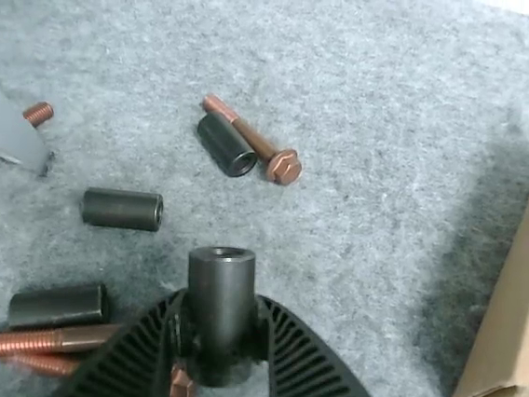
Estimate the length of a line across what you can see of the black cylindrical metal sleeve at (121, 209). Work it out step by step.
Physical span ≈ 1.6 cm
Edges: (120, 227), (123, 191)
Apparent span = √((123 − 120)² + (227 − 191)²) = 36 px
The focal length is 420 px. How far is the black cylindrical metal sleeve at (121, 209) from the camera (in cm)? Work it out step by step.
Distance from the camera = focal length × physical span / apparent span = 420 × 1.6 / 36 = 18.7 cm
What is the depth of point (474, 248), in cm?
20.6
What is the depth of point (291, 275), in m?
0.19
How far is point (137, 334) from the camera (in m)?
0.10
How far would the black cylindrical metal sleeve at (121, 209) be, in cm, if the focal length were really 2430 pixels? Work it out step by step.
Distance from the camera = focal length × physical span / apparent span = 2430 × 1.6 / 36 = 108.0 cm
